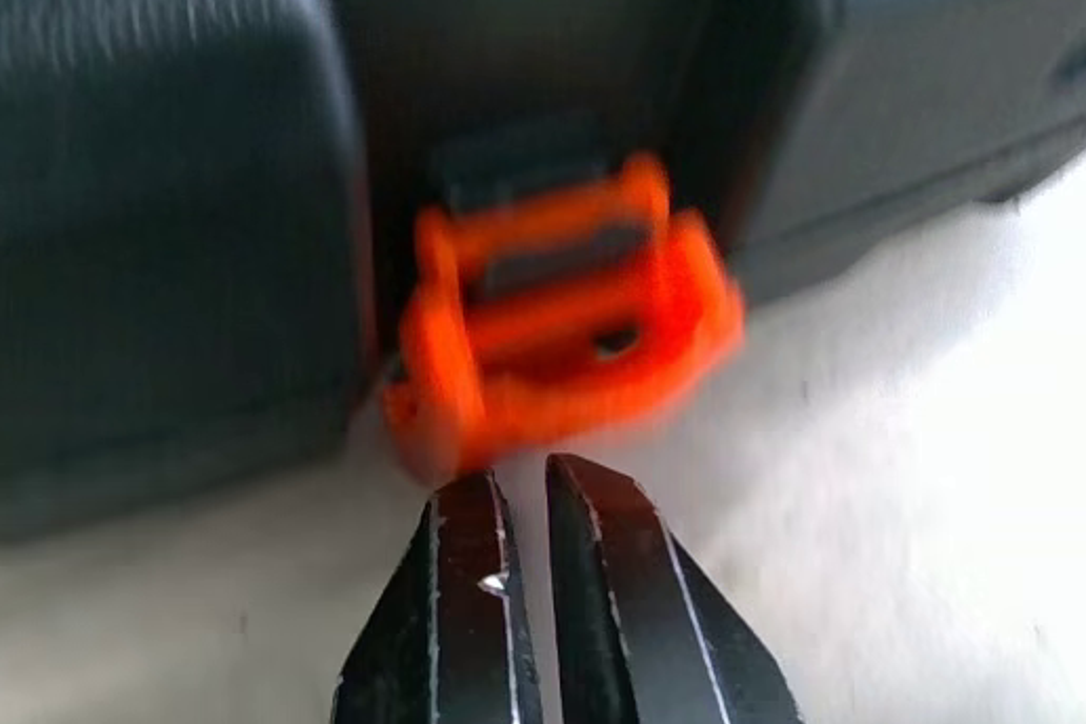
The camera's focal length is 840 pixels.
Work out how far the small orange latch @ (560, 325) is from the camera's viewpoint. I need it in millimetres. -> 80 mm.
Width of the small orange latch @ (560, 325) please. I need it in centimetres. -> 3.2 cm.
